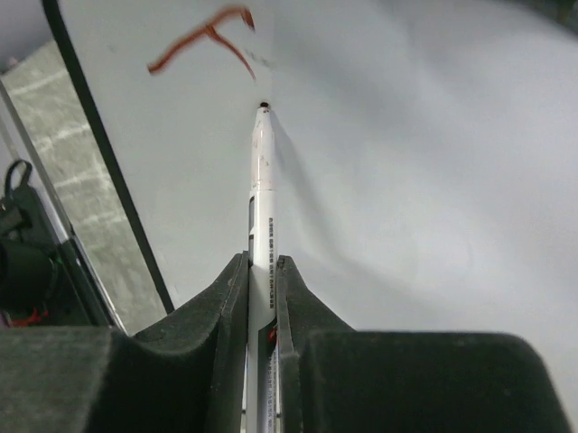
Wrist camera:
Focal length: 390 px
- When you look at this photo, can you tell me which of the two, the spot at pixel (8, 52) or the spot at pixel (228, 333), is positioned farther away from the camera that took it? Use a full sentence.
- In this photo, of the spot at pixel (8, 52) and the spot at pixel (228, 333), the more distant one is the spot at pixel (8, 52).
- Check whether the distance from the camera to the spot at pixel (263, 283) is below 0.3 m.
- Yes.
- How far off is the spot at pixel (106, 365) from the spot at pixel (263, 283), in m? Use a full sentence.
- The distance separating the spot at pixel (263, 283) and the spot at pixel (106, 365) is roughly 0.090 m.
